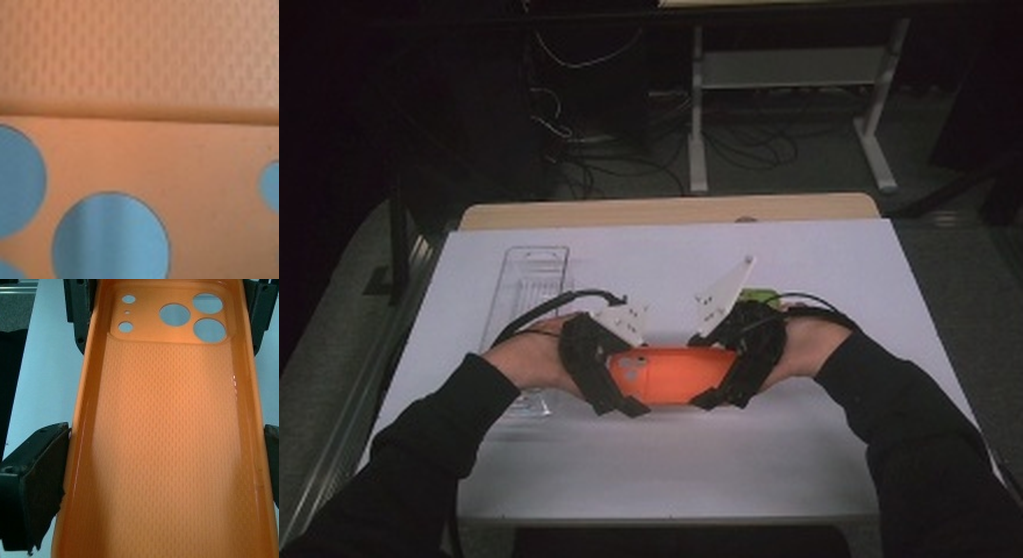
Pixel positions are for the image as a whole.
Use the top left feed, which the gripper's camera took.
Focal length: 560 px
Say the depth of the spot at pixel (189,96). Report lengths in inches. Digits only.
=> 3.6
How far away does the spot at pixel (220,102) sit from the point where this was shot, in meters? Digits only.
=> 0.091
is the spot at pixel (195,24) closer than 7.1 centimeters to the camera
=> No
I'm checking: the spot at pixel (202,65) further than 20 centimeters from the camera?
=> No
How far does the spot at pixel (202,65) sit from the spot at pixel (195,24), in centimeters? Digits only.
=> 0.7
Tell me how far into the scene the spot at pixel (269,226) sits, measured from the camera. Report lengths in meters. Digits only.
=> 0.089
